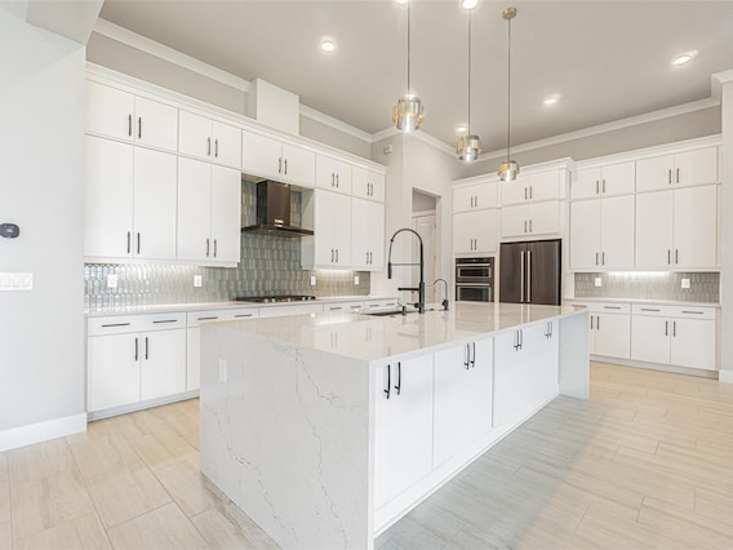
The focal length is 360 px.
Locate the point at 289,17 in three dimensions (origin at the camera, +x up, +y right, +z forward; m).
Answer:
(2.27, -0.67, 3.22)

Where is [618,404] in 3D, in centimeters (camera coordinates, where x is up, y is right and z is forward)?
(-120, 235, 335)

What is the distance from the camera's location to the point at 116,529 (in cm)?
168

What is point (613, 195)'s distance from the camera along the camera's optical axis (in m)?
5.00

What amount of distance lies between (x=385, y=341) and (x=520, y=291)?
14.9ft

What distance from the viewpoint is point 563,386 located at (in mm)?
3588

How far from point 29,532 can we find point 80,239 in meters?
1.92

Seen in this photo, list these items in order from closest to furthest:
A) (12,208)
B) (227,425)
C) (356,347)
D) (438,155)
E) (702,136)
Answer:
(356,347) < (227,425) < (12,208) < (702,136) < (438,155)

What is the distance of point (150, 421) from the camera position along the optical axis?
116 inches

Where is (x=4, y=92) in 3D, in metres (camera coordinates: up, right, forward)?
(1.22, -2.42, 2.48)

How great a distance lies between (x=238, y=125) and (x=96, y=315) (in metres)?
2.30

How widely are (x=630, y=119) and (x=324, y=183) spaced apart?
4.42 m

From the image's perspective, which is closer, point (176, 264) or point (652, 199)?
point (176, 264)

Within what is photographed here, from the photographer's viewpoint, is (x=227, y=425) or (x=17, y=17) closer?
(x=227, y=425)

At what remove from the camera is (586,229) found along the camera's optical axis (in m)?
5.23

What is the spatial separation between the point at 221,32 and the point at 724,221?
18.6 feet

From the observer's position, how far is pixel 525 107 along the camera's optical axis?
4.84m

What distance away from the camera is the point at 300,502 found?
4.93ft

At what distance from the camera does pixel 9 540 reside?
1.62 meters

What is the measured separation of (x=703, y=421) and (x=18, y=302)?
207 inches

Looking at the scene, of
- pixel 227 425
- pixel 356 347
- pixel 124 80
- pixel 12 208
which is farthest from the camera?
pixel 124 80

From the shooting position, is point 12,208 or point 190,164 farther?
point 190,164

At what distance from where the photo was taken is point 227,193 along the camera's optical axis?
3892 mm
